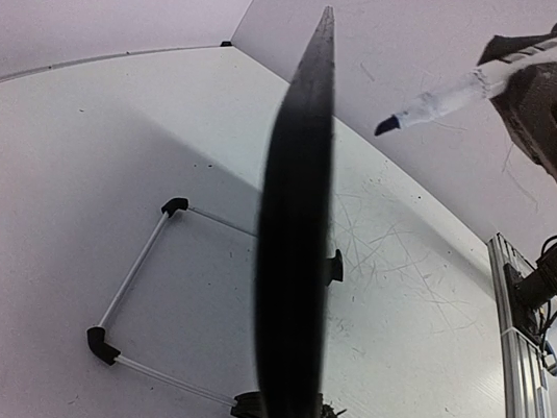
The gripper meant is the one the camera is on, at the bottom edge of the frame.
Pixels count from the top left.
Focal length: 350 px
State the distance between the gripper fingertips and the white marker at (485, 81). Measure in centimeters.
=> 11.1 centimeters.
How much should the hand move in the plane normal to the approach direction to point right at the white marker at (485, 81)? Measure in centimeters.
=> 5.3 centimeters to the right, then 9.0 centimeters up.
